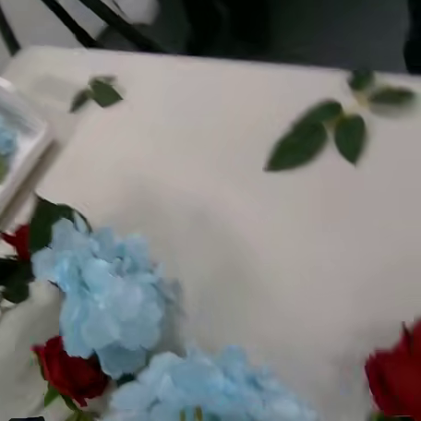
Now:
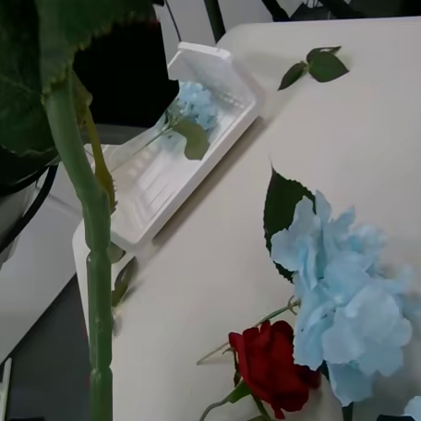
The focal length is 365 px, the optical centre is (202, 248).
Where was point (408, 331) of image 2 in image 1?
[157, 311]
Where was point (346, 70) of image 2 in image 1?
[121, 98]
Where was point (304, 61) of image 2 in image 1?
[88, 87]
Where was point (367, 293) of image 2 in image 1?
[114, 287]
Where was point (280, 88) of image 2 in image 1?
[70, 111]
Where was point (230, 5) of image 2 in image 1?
[34, 16]
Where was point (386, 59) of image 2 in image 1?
[149, 90]
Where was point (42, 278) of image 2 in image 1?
out of view
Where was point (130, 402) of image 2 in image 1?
out of view
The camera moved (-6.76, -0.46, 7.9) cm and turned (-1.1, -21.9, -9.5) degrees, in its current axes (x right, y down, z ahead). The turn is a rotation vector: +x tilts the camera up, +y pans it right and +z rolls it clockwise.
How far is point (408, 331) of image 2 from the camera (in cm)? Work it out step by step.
Same point in image 1: (157, 311)
Lens distortion: small
With the camera's turn undone = (157, 311) rotated by (1.1, 21.9, 9.5) degrees = (289, 308)
Parallax in x = 289 - 408 = -119 px
Pixels from centre = 289 - 202 = 87 px
Depth = (focal length × move right - pixels from centre × move ahead) / parallax = (365 × (-6.76) - 87 × 7.9) / (-119) = (-2467.4 - 687.3) / (-119) = -3154.7 / (-119) = 26.5 cm
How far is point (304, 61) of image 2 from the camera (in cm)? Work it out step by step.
Same point in image 1: (88, 87)
Lens distortion: small
With the camera's turn undone = (88, 87) rotated by (1.1, 21.9, 9.5) degrees = (258, 79)
Parallax in x = 258 - 304 = -46 px
Pixels from centre = 258 - 202 = 56 px
Depth = (focal length × move right - pixels from centre × move ahead) / parallax = (365 × (-6.76) - 56 × 7.9) / (-46) = (-2467.4 - 442.4) / (-46) = -2909.8 / (-46) = 63.3 cm
